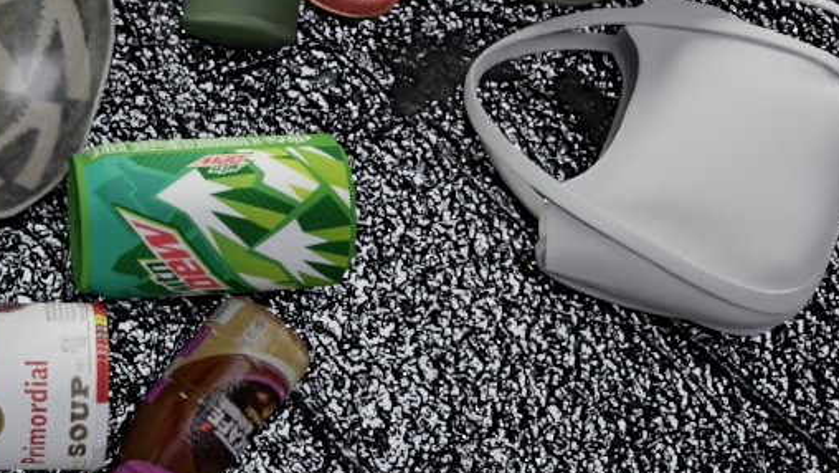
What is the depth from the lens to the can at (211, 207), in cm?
80.9
